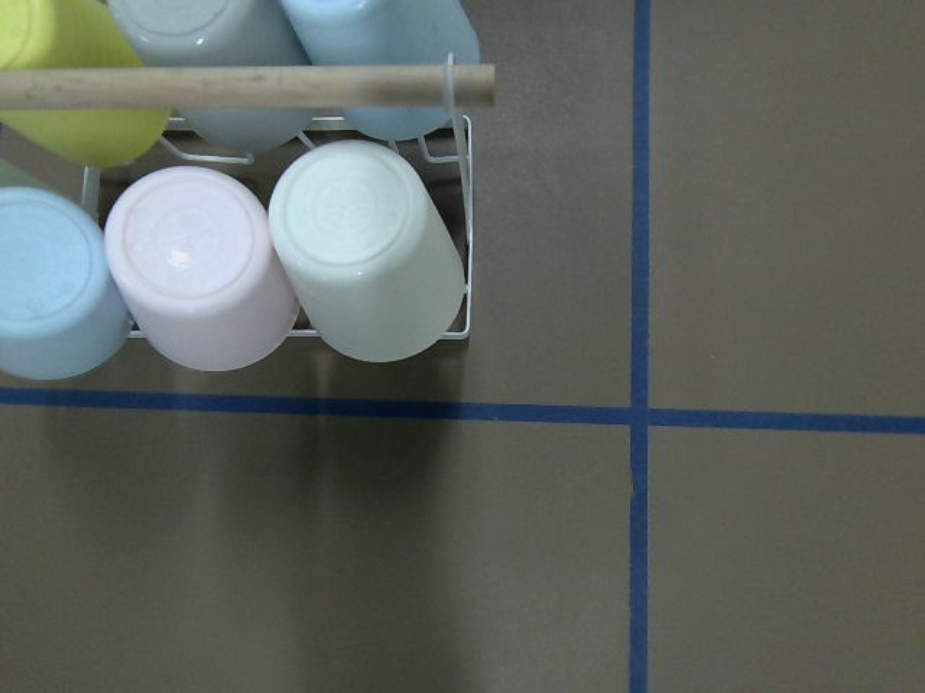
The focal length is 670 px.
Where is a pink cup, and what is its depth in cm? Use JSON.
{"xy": [194, 263], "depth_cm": 23.4}
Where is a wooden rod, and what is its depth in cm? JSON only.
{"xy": [383, 85], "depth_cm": 22.4}
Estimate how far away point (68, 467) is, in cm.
38.3
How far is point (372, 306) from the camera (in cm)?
24.7
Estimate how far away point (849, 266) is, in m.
0.388
